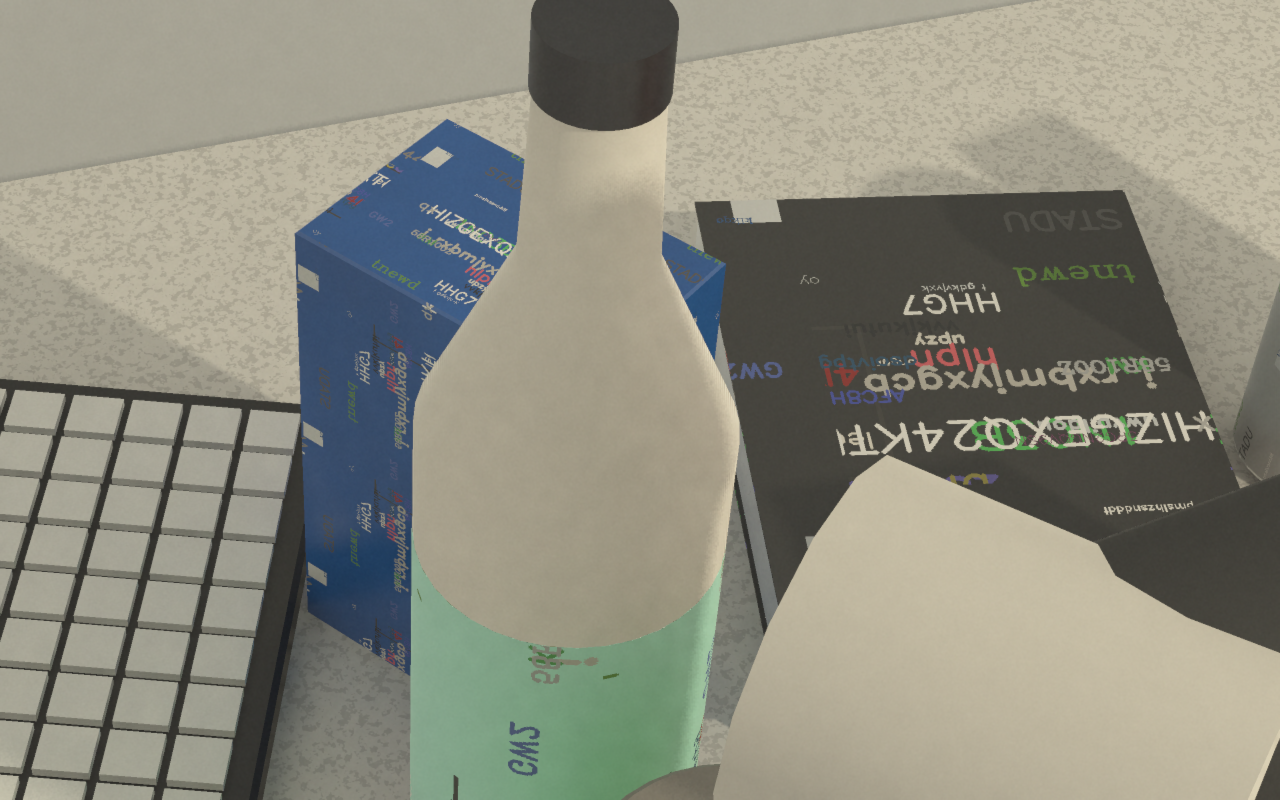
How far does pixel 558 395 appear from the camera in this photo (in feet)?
1.858

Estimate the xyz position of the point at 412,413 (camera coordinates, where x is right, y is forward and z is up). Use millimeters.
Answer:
(-62, 708, -4)

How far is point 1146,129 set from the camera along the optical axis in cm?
100.4

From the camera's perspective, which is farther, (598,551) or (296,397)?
(296,397)

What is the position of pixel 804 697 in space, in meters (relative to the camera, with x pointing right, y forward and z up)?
(0.021, 0.326, -0.037)

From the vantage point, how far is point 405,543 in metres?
0.746

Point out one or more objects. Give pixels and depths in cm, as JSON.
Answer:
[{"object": "bottle", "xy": [572, 458], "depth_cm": 57.1}]

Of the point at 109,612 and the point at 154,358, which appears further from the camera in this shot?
the point at 154,358

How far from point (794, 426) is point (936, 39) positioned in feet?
0.857

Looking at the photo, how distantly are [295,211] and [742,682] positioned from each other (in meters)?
0.261

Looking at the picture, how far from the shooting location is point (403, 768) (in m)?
0.762

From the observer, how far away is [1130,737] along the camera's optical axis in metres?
0.315

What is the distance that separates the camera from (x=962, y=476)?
2.705 ft

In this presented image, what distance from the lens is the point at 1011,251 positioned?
905 mm

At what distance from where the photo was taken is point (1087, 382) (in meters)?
0.859

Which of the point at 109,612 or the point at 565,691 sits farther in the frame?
the point at 109,612

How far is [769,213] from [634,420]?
0.350 metres

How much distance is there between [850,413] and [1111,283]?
0.117m
